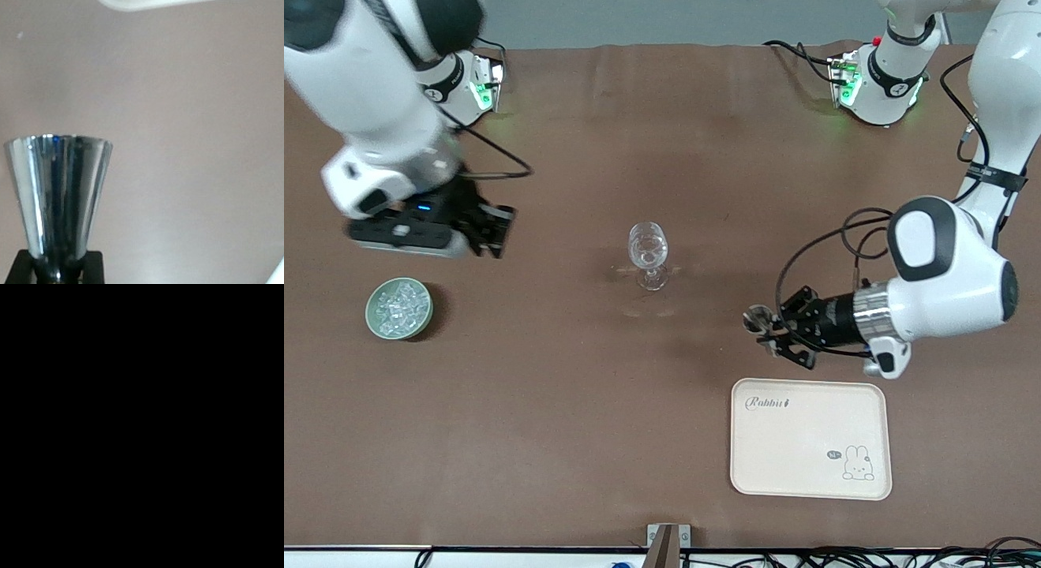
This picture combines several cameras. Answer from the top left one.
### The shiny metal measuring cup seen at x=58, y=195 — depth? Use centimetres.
13.5 centimetres

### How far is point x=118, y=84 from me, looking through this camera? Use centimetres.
39.2 centimetres

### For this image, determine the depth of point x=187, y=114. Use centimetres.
45.0 centimetres

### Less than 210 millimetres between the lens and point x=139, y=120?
no

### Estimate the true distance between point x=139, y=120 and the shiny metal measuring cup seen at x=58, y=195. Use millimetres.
313 millimetres

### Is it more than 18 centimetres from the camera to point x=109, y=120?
yes

